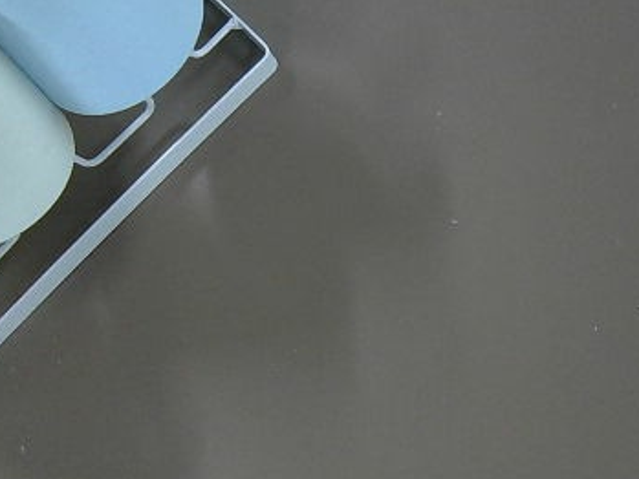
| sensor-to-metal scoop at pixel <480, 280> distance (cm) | not visible |
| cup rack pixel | <110, 220> |
